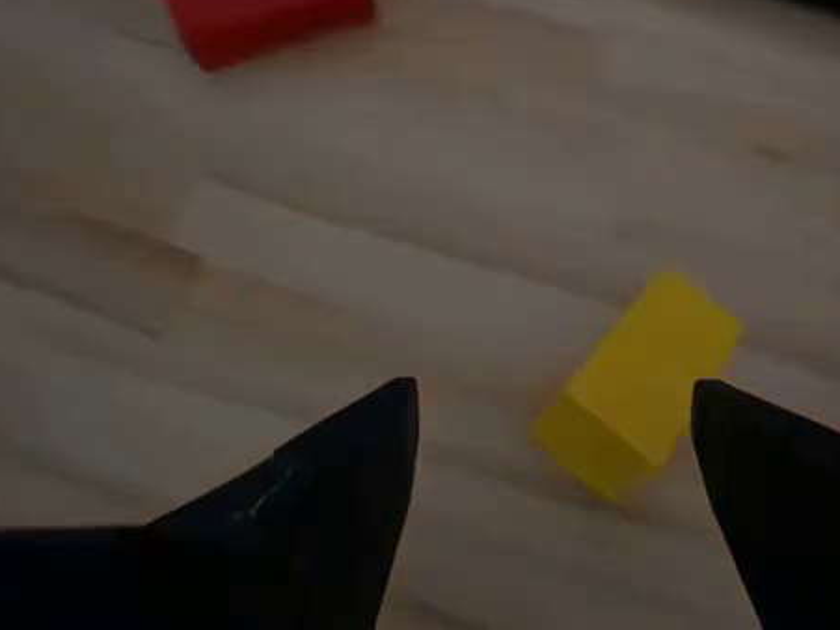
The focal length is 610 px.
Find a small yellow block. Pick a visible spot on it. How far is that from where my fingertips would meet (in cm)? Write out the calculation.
Where the fingertips would meet: pixel (561, 400), depth: about 10.9 cm
Small yellow block: pixel (639, 394), depth: about 15.1 cm
Forward = object depth - fingertip depth = 15.1 - 10.9 = 4.2 cm
Right of the fingertips: about 2.4 cm
Down from the fingertips: about 0.6 cm
Distance = sqrt(forward^2 + right^2 + down^2) = sqrt(4.2^2 + 2.4^2 + 0.6^2) = 4.9 cm
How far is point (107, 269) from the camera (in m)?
0.175
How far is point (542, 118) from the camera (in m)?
0.197
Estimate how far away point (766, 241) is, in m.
0.188
